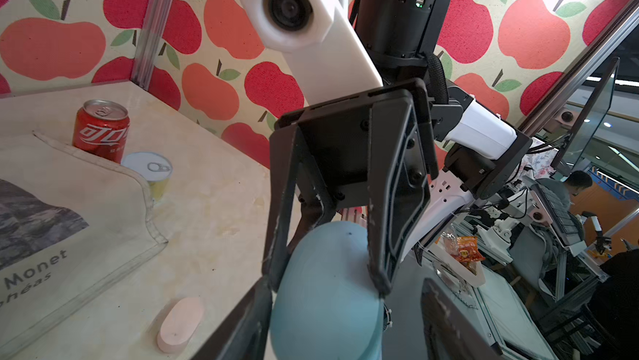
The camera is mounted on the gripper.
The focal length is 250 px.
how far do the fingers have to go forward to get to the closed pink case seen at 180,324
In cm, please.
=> 13.0 cm
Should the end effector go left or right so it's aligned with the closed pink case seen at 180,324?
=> Left
